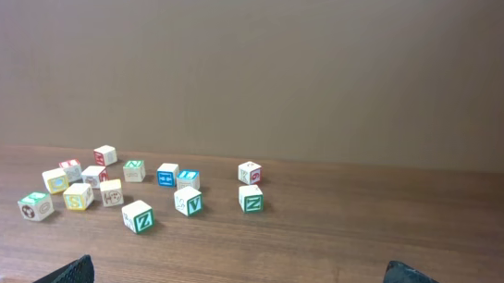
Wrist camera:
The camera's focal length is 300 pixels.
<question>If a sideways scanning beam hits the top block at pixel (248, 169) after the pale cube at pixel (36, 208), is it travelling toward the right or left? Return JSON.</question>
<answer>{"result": "right"}</answer>
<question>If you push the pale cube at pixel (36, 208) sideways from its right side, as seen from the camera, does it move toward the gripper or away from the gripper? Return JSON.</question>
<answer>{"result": "away from the gripper"}</answer>
